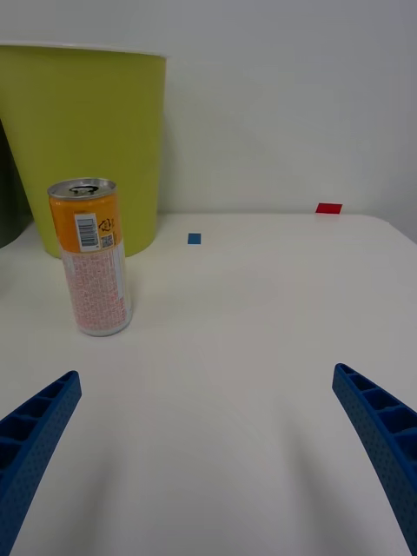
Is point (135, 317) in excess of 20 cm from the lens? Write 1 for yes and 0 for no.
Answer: 1
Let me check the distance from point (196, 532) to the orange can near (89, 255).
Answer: approx. 20 cm
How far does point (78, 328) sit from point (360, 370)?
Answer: approx. 26 cm
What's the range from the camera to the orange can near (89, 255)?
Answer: approx. 27 cm
